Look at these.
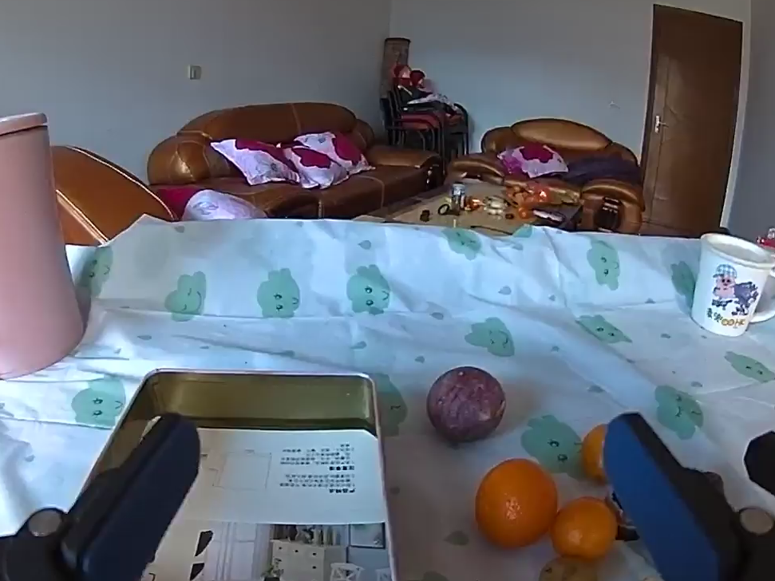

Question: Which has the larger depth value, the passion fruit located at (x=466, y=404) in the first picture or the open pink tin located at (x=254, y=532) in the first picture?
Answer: The passion fruit.

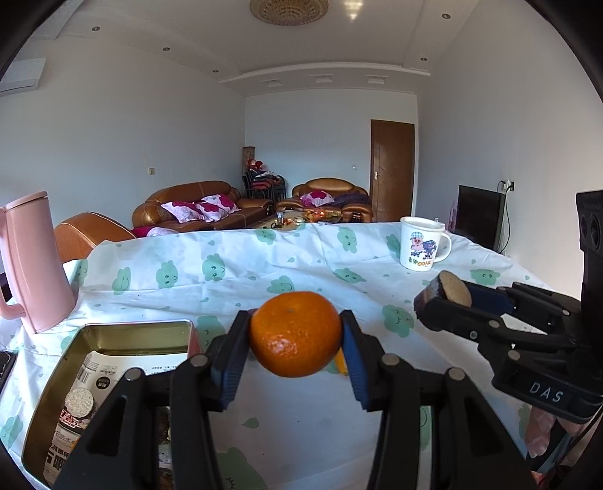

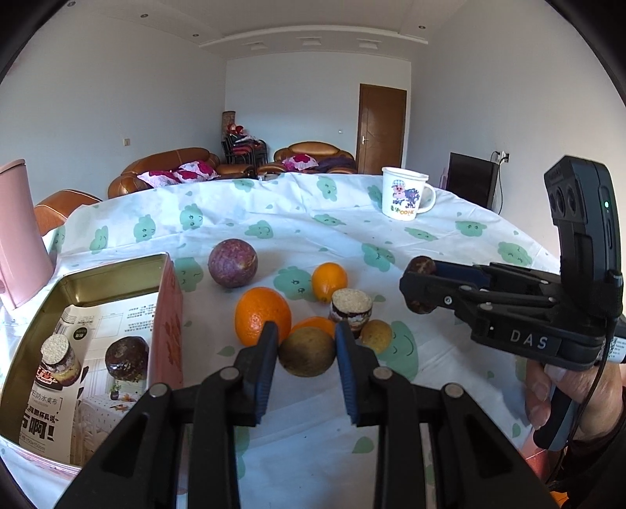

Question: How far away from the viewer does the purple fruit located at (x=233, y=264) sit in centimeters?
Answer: 22 cm.

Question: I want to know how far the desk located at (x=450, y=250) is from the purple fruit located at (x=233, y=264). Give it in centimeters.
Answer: 33 cm.

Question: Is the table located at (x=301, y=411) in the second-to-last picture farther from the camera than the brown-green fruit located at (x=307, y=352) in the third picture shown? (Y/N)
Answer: Y.

